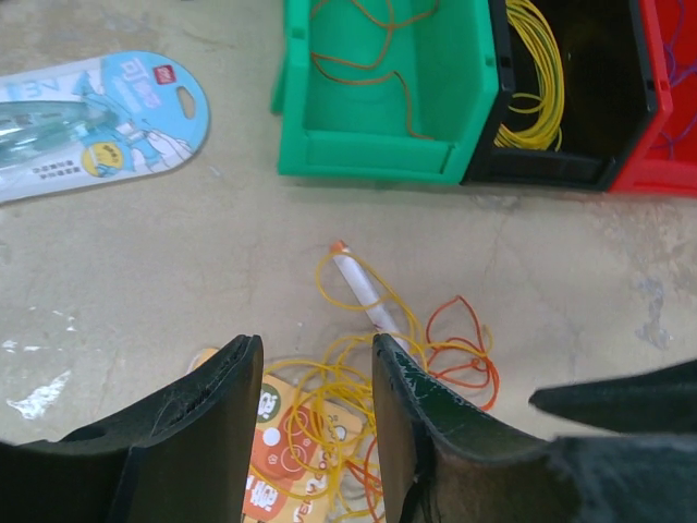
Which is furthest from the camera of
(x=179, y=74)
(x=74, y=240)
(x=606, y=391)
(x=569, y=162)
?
(x=569, y=162)

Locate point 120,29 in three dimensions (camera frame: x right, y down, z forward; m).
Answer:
(-0.144, -0.146, 0.291)

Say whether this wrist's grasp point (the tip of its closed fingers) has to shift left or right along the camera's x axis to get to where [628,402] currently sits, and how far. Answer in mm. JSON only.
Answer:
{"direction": "right", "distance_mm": 109}

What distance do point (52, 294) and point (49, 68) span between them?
13.5cm

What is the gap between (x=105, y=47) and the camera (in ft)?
0.938

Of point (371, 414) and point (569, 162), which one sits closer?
point (371, 414)

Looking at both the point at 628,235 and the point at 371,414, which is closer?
the point at 371,414

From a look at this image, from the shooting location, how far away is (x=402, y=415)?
0.085 meters

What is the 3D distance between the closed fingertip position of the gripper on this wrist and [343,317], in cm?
15.1

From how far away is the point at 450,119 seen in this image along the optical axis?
0.976ft

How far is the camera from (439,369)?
311 mm

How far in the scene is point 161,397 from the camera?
0.091m

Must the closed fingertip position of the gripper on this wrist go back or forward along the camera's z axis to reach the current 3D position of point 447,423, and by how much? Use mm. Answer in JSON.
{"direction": "back", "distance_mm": 69}

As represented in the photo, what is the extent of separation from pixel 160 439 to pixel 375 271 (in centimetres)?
24.9

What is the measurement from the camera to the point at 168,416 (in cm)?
8.0

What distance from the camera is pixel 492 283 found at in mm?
336

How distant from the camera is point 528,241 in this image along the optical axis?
352mm

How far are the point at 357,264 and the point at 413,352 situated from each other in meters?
0.068

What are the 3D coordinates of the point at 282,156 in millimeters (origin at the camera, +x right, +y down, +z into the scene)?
(-38, -60, 267)

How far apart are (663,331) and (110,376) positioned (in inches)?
15.82

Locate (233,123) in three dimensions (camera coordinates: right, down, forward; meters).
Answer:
(-0.074, -0.089, 0.301)

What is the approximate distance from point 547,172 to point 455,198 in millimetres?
63

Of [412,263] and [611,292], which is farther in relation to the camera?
[611,292]

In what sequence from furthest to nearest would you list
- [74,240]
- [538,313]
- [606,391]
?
[538,313] → [74,240] → [606,391]

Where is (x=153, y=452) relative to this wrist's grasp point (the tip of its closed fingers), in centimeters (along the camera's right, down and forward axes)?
(-1.5, -0.2, -8.8)

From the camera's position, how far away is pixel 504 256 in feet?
1.126
